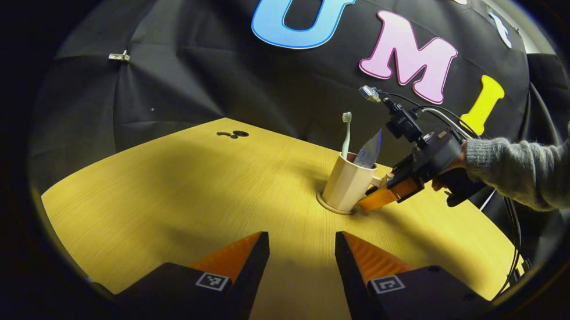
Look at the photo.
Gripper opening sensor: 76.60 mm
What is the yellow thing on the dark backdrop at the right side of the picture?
A decorative letter
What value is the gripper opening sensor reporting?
The gripper opening sensor reads 76.60 mm.
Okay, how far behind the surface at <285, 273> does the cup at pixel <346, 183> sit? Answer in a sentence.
The distance from the camera to the cup at pixel <346, 183> minus the distance to the surface at <285, 273> comes out to 12.9 cm.
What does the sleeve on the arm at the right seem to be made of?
Grey knitted fabric
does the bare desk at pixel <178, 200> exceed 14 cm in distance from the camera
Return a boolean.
True
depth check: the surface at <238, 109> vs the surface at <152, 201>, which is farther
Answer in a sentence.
Of the pair the surface at <238, 109> and the surface at <152, 201>, the one farther out is the surface at <238, 109>.
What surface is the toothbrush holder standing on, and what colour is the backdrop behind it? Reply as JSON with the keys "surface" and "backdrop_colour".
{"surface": "wooden table", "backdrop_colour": "black"}
